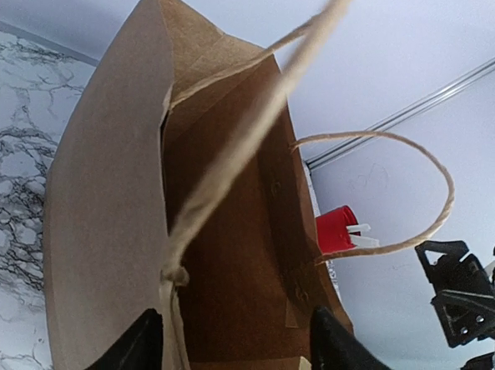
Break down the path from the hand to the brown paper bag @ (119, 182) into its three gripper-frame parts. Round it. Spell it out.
six centimetres left / three centimetres up / five centimetres forward
